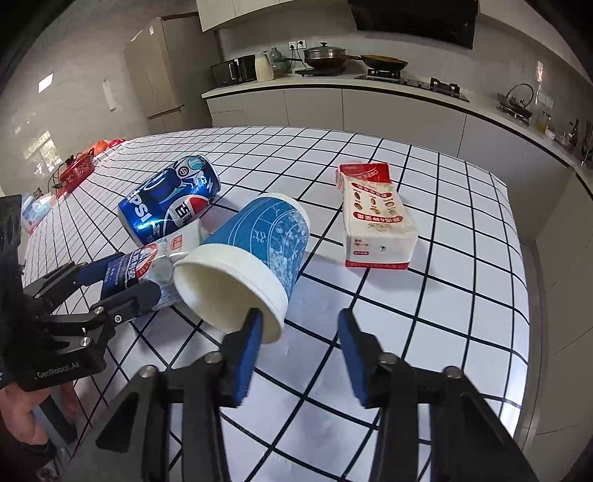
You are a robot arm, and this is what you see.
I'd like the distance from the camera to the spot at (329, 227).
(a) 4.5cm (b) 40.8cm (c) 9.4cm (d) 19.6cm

d

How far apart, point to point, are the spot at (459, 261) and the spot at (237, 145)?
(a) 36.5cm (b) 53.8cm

a

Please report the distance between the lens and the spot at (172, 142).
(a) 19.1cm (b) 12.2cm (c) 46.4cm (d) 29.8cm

c

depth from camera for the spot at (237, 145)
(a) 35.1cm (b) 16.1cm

a

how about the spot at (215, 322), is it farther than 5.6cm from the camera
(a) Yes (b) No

a

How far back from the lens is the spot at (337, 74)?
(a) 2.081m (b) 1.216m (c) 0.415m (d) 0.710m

b

